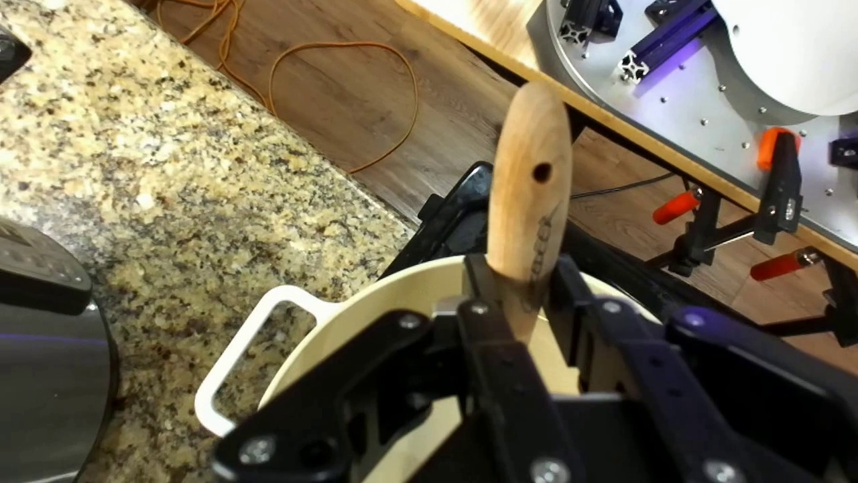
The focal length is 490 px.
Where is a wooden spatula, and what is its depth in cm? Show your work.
Pixel: (529, 182)
Endpoints: (488, 205), (567, 217)
Size in pixels = √((567 - 488)² + (217 - 205)²) = 80 px
Real size ≈ 2.3 cm
Depth = focal length × real size / size in pixels = 490 × 2.3 / 80 = 14.1 cm
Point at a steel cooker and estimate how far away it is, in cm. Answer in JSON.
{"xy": [54, 376], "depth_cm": 31.1}
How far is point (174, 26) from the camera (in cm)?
143.3
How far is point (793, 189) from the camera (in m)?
0.387
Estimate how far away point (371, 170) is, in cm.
136.8
